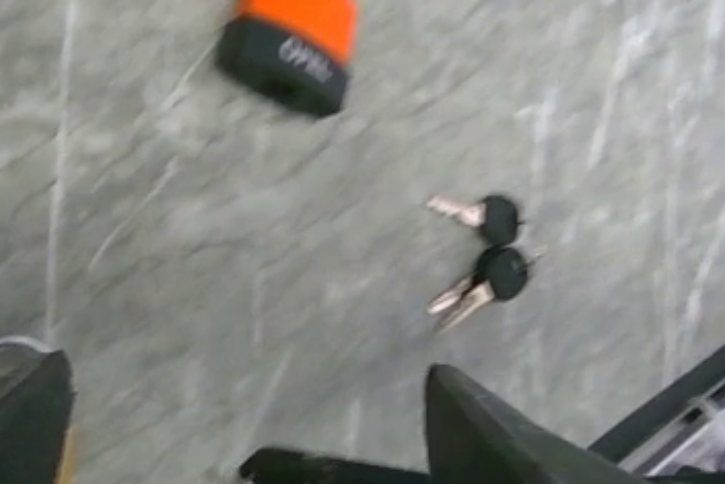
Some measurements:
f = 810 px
To get the padlock sliding away from the small metal key at pixel [497, 277], which side of it do I hit, right or left, camera view? Right.
Seen from the wrist camera, if the small metal key at pixel [497, 277] were carried over to a box held by the gripper, which way would the small metal key at pixel [497, 277] move, right or left? Left.
If you cropped rows off the bottom of the photo one at a time, which of the small metal key at pixel [497, 277] or the padlock would disappear first? The small metal key.
